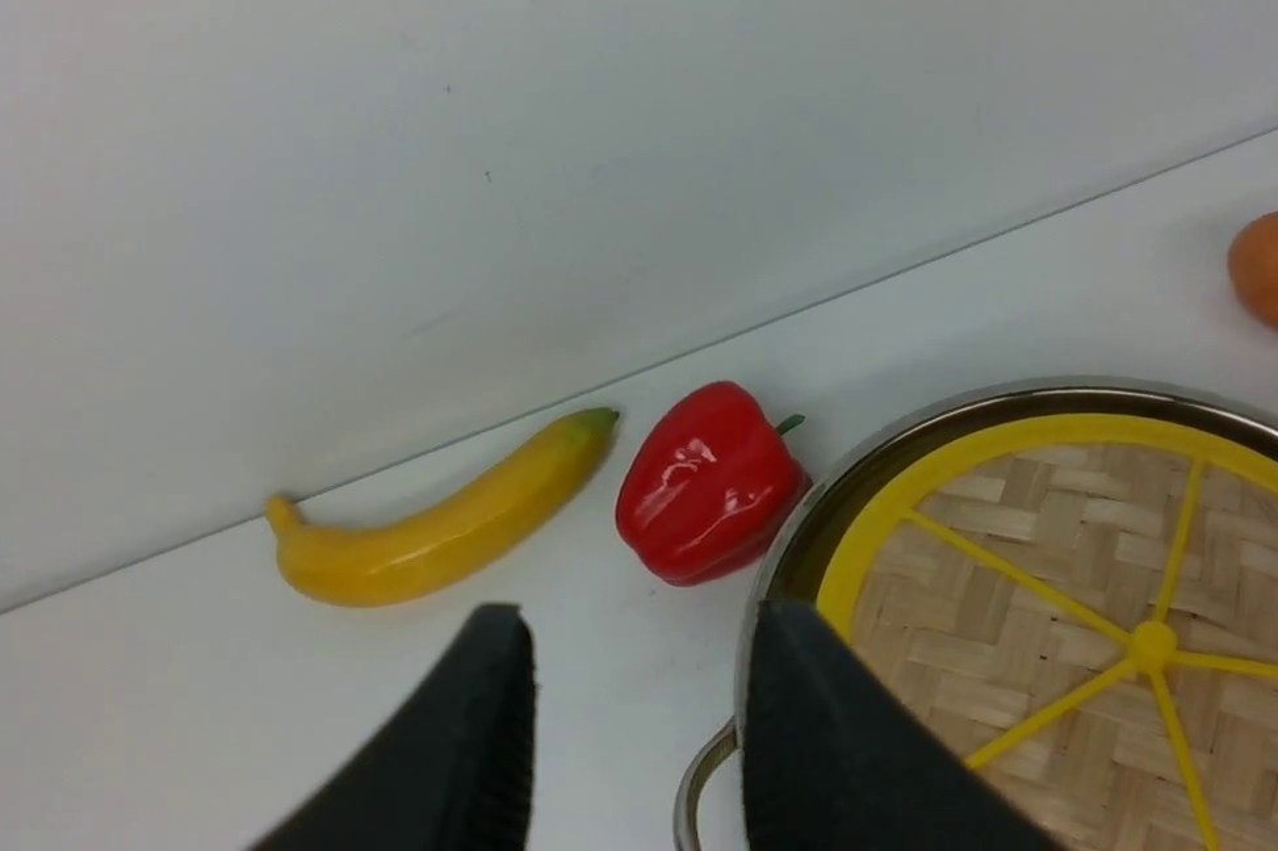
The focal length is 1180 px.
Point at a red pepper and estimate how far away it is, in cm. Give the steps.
Position in the image: (716, 478)
Edge pixels: (654, 571), (761, 411)
Apparent size = √((761 − 654)² + (571 − 411)²) = 192 px
Real size ≈ 8.8 cm
Distance = focal length × real size ÷ apparent size = 1180 × 8.8 ÷ 192 = 54.1 cm
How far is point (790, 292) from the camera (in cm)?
63.9
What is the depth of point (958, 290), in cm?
64.7
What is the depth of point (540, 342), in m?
0.602
